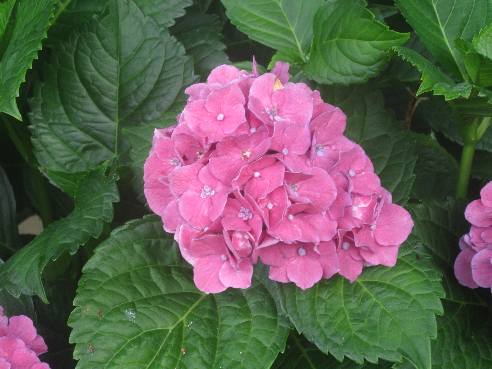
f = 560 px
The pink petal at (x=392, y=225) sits 31 centimeters from the camera.
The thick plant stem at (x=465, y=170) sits 39 centimeters from the camera.
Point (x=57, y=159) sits 40 centimeters from the camera.
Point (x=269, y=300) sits 33 centimeters from the camera.
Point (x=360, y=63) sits 32 centimeters from the camera.
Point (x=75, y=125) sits 40 centimeters from the camera.
